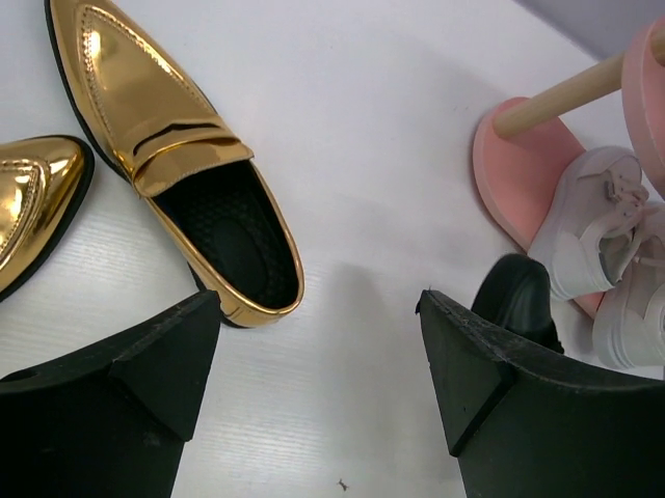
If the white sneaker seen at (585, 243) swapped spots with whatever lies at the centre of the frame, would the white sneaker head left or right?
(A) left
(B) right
A
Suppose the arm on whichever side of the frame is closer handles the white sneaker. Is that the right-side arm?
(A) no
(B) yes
B
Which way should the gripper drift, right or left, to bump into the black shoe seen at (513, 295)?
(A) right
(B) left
A
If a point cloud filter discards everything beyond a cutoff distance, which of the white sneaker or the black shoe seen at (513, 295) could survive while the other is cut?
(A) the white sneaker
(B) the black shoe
B
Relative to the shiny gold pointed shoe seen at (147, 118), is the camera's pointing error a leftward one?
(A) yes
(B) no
B
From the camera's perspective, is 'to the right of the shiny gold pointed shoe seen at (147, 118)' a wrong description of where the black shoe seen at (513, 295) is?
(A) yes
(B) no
B
